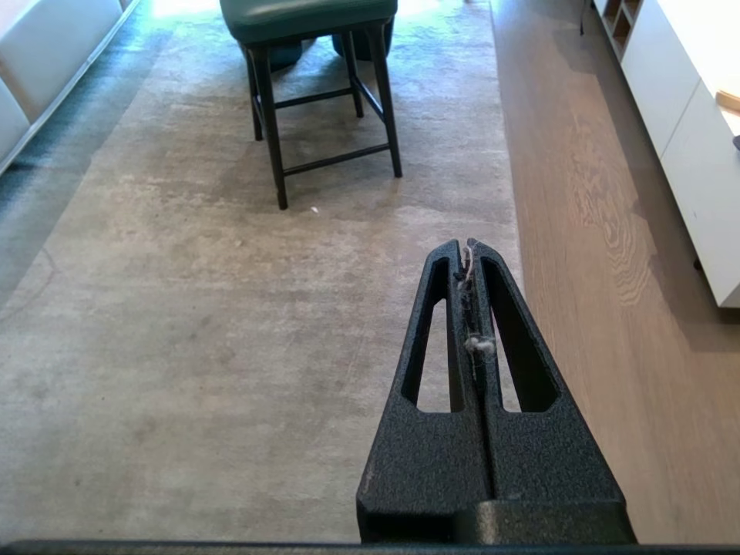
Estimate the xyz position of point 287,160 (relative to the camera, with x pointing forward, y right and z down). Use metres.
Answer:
(1.768, -0.280, -0.400)

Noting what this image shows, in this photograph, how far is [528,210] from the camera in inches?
62.20

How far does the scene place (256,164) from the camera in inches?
69.69

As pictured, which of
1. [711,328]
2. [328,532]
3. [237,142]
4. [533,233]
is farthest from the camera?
[237,142]

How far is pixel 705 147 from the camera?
4.124 feet

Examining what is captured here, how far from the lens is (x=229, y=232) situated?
157.8 cm

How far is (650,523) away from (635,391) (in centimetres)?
30.8

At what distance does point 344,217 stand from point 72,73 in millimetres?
1142

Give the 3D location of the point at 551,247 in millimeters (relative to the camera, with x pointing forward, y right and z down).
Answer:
(1483, 554, -92)

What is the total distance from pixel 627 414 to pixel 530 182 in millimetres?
836

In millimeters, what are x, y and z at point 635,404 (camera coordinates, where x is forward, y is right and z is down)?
(1160, 650, 311)

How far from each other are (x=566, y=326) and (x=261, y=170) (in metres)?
1.107

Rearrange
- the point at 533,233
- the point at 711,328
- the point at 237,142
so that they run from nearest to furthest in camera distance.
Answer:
the point at 711,328
the point at 533,233
the point at 237,142

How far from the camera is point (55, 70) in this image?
70.85 inches

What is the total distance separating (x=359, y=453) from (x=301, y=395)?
0.207 metres

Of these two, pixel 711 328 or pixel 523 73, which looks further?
pixel 523 73

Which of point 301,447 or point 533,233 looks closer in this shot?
point 301,447

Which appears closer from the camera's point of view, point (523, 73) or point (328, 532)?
point (328, 532)

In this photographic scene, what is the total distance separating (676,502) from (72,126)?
223.9 centimetres

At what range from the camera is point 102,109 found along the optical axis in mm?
2004

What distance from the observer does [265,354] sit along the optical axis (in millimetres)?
1311

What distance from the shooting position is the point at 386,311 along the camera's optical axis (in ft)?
4.491

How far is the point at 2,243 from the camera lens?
1598mm
